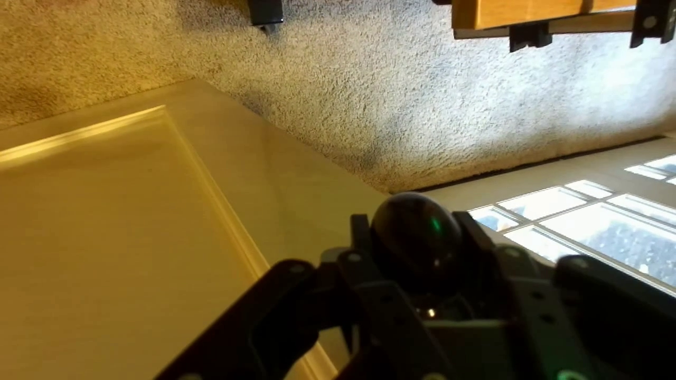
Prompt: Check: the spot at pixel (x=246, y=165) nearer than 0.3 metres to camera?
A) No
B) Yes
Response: A

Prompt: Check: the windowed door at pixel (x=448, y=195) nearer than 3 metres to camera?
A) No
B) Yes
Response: B

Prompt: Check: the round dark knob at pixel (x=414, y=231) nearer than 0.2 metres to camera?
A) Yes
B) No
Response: A

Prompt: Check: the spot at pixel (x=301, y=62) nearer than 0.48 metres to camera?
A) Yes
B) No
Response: B

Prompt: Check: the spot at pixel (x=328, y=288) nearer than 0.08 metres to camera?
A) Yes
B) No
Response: B

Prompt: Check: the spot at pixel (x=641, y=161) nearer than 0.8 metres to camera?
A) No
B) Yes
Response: A

